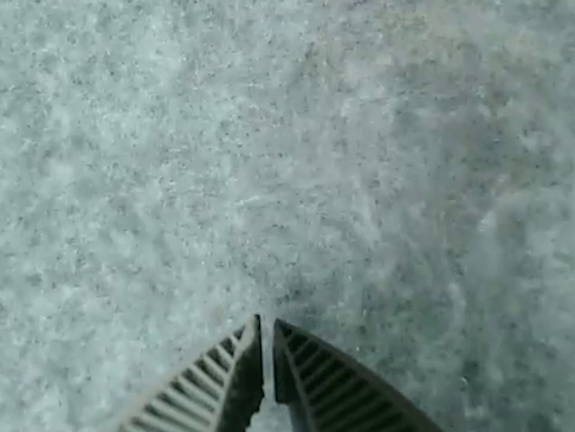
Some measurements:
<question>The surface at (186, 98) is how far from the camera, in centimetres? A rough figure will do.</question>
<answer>Approx. 17cm.</answer>
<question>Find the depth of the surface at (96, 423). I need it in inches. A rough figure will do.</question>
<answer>Approx. 6in.</answer>
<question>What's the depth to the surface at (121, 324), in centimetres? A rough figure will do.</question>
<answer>Approx. 16cm.</answer>
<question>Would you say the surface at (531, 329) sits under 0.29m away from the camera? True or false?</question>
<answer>True.</answer>
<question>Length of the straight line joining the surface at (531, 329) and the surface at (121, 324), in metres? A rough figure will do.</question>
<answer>Approx. 0.11m.</answer>
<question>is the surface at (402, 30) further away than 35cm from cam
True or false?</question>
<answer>False.</answer>
